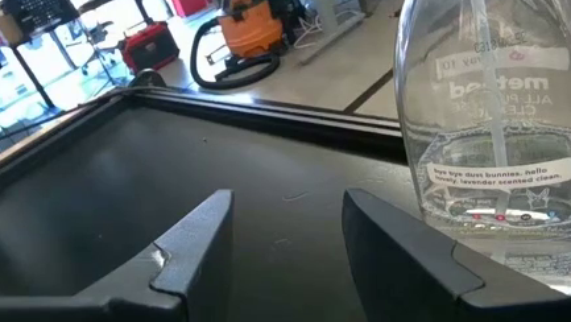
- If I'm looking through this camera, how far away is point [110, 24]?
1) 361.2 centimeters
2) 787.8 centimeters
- 1
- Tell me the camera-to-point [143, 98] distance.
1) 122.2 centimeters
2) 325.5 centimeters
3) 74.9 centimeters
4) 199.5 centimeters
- 3
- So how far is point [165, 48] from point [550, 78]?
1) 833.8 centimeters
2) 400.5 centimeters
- 2
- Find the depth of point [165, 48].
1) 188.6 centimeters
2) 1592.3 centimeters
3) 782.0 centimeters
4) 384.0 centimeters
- 4
